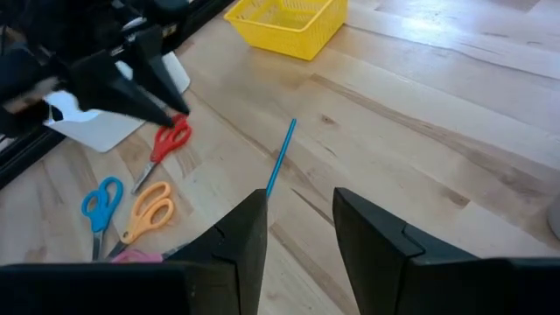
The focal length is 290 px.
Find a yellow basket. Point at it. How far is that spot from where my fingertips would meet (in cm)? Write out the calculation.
Where the fingertips would meet: pixel (306, 203), depth: about 10.9 cm
Yellow basket: pixel (284, 34), depth: about 35.8 cm
Ahead = object depth - fingertip depth = 35.8 - 10.9 = 24.9 cm
Right of the fingertips: about -0.3 cm
Down from the fingertips: about -17.0 cm
Distance = sqrt(ahead^2 + right^2 + down^2) = sqrt(24.9^2 + (-0.3)^2 + (-17.0)^2) = 30.2 cm
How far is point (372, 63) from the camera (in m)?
0.34
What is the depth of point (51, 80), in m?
0.21
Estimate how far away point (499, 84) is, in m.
0.27
